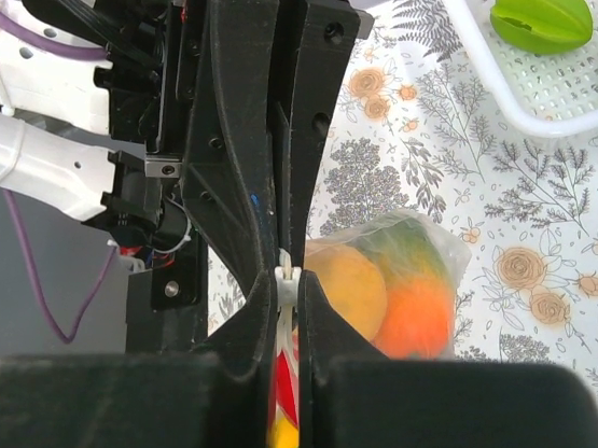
So how far away from us is the spot at (175, 215) in this picture in cm? Leave out the unit.
Answer:
51
From this vantage point, how far off is the spot at (500, 254) in cm? Leave out the unit.
Answer:
40
Is the camera closer to the spot at (70, 312) than to the spot at (26, 100)? Return a boolean.
Answer:
False
Report the point-to-point distance between the spot at (114, 100) and the spot at (500, 254). Give it in cm. Leave out the unit.
Answer:
35
Looking at this photo, what's the depth of the spot at (487, 301) in cm? Leave out the unit.
Answer:
39
